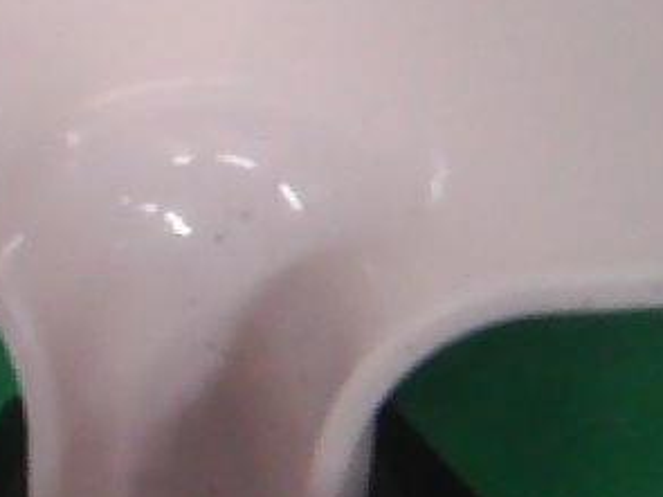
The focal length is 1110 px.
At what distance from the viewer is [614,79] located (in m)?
0.114

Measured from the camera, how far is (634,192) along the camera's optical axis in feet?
0.369

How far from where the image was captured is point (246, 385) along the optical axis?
0.114 metres

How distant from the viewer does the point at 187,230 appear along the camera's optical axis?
4.13 inches

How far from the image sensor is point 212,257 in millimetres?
102

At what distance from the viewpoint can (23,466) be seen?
0.310 feet

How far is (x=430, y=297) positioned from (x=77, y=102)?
0.135 feet

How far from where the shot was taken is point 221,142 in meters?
0.112

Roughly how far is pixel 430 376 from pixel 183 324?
50 millimetres

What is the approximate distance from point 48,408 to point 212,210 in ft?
0.079

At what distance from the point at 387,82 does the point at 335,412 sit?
35mm

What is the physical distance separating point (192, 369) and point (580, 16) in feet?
0.171

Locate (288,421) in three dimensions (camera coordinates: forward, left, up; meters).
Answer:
(0.127, 0.005, -0.020)

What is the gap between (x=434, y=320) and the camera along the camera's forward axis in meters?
0.105

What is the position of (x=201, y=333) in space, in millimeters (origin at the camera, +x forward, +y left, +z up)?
(101, 12, -8)

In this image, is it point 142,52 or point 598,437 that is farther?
point 598,437

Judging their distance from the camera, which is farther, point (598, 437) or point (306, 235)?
point (598, 437)

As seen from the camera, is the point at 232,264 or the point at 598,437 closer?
the point at 232,264

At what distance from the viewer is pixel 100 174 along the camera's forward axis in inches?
4.33

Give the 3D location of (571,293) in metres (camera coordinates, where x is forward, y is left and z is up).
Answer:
(0.118, -0.024, -0.004)

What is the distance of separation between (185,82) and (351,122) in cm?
1.8
